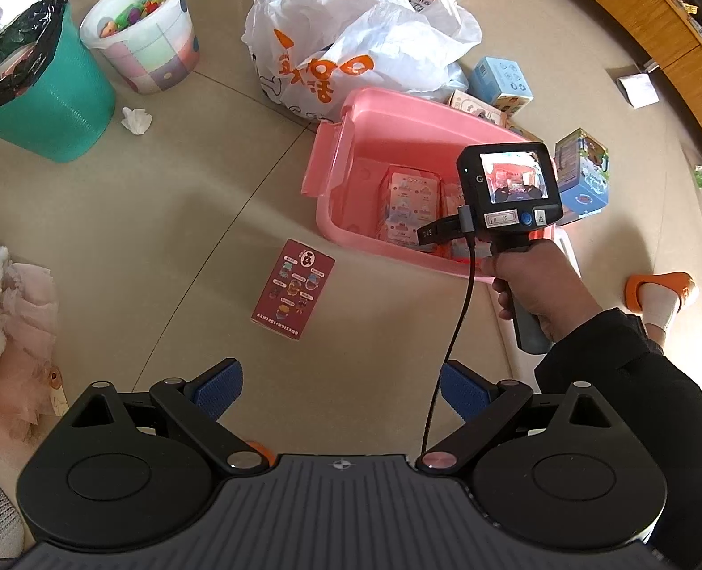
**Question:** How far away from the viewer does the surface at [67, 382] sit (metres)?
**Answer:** About 0.404 metres

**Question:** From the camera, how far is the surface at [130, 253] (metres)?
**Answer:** About 0.430 metres

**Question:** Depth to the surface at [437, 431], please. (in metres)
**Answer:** About 0.469 metres

